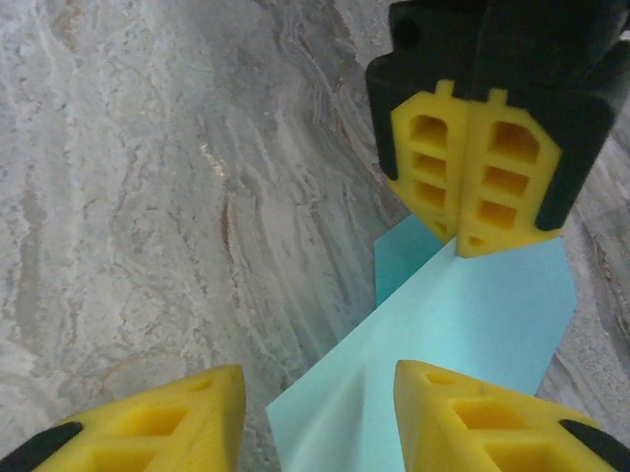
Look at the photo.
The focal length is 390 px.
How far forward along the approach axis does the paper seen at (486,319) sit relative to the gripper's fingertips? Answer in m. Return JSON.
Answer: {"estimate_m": 0.043}
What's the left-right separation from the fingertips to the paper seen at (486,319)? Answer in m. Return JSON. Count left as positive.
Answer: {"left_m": -0.061}
